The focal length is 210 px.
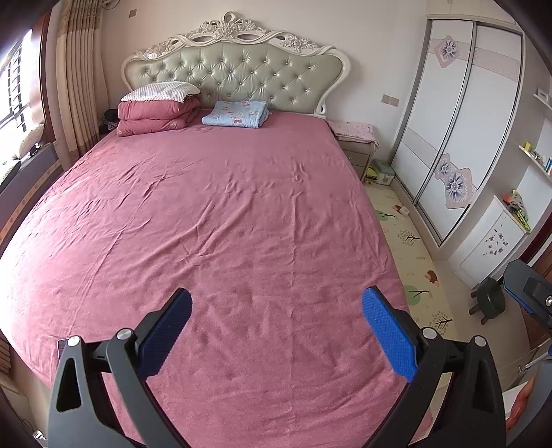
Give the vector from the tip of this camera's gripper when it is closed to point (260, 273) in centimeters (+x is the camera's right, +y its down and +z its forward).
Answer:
(-4.6, 8.5, 45.3)

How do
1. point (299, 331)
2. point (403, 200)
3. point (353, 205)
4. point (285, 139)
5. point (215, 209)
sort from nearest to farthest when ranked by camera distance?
point (299, 331) < point (215, 209) < point (353, 205) < point (285, 139) < point (403, 200)

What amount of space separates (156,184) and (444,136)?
207.2 cm

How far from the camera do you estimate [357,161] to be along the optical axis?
1.810 m

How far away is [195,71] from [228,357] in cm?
205.8

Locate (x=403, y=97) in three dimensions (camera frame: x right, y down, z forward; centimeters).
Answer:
(132.2, -138.7, 159.5)

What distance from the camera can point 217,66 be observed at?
138.7 centimetres

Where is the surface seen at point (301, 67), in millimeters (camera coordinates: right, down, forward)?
(211, -1393, 1414)

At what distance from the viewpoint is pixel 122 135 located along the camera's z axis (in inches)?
50.06

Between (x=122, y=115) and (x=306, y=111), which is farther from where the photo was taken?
(x=306, y=111)

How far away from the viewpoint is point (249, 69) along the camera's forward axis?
4.678ft

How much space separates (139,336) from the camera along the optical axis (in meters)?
0.065

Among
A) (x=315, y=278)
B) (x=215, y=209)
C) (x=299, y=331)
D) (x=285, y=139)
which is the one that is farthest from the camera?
(x=285, y=139)

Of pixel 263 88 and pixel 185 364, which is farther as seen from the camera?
pixel 263 88

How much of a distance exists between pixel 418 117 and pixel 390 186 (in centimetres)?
85.5

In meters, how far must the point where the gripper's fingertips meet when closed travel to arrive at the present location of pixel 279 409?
0.400

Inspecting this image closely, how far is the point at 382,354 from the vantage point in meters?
0.434

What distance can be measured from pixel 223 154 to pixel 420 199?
1.724m

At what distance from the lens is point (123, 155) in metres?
1.044

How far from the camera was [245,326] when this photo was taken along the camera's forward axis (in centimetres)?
47.1

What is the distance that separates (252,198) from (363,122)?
69.29 inches

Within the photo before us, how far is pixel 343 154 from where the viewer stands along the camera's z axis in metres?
1.210

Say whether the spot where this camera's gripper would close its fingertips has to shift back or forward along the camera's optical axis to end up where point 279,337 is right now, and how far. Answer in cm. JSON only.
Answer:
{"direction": "forward", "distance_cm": 32.6}

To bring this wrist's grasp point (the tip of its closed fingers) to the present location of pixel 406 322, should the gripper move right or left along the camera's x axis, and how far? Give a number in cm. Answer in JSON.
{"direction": "right", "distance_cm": 6.2}

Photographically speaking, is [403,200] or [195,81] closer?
[195,81]

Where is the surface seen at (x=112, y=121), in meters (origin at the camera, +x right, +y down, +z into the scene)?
(-1.668, -1.115, 1.454)

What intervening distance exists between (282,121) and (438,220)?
1.532 m
